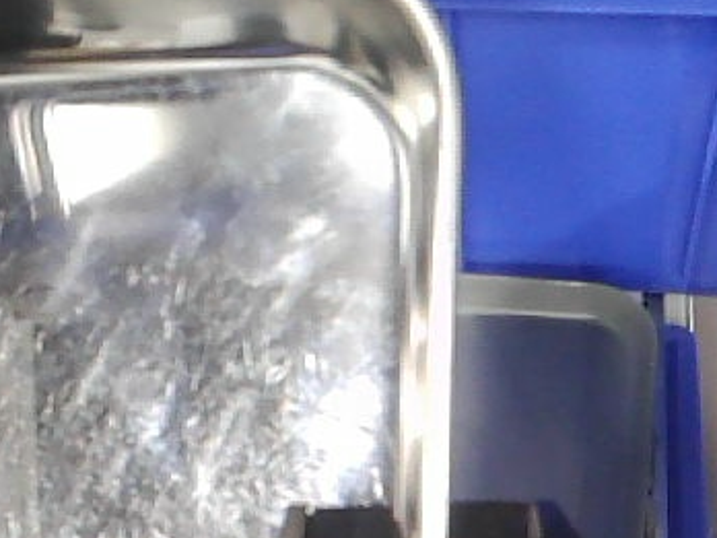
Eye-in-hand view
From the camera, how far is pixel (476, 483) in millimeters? 406 millimeters.
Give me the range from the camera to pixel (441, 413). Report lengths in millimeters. 160 millimeters.
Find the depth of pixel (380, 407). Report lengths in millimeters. 174 millimeters.
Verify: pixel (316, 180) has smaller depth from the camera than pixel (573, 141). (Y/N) Y.
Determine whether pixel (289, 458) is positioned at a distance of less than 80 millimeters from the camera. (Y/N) N.
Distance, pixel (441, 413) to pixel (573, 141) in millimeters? 255 millimeters.
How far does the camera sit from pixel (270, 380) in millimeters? 166 millimeters.
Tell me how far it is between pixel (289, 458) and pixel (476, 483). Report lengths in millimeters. 257 millimeters.
